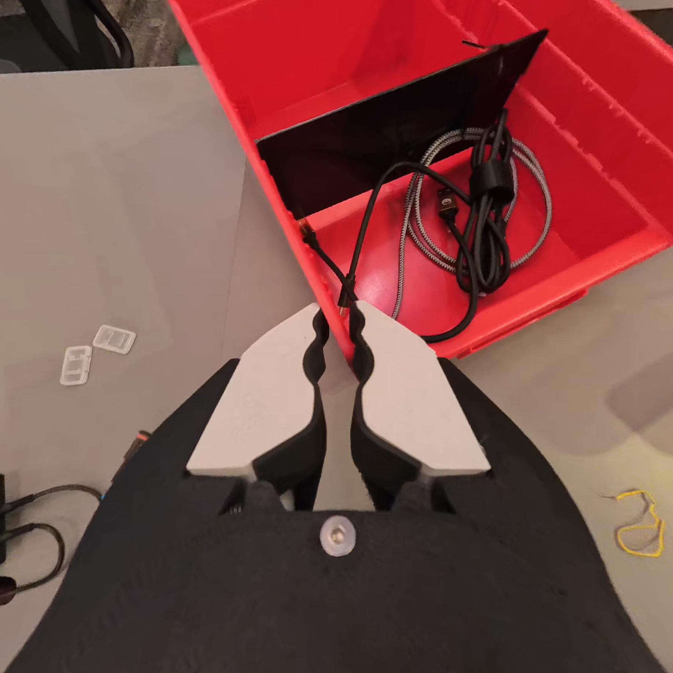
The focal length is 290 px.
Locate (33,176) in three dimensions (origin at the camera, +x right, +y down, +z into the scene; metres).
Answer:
(-0.360, -0.191, 0.352)

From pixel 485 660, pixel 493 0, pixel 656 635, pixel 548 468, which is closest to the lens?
pixel 485 660

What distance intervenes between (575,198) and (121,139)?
479mm

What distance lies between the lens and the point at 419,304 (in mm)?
219

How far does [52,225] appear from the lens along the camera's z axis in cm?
33.1

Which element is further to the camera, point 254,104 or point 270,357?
point 254,104

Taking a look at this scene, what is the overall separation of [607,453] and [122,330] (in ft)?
1.330

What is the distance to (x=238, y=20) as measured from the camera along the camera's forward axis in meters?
0.212

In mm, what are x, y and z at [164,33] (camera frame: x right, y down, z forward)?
(-855, -1511, 1450)

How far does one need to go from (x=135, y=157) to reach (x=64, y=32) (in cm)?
58.3

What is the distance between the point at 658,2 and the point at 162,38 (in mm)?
1995

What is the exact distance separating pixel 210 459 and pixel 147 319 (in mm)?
282

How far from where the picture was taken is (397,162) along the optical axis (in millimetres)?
213

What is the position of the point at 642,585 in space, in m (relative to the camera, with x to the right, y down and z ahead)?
(0.175, 0.142, 0.168)

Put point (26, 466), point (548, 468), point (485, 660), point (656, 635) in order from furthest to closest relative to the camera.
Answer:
point (26, 466) > point (656, 635) > point (548, 468) > point (485, 660)

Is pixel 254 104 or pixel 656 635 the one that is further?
pixel 254 104

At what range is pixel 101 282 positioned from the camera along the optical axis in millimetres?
308

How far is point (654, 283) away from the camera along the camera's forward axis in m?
0.215

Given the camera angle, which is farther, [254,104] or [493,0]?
[254,104]

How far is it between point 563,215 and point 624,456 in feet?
0.548

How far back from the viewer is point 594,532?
0.578 ft

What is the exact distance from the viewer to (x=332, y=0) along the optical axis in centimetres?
22.5

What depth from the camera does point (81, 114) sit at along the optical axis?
1.230 ft
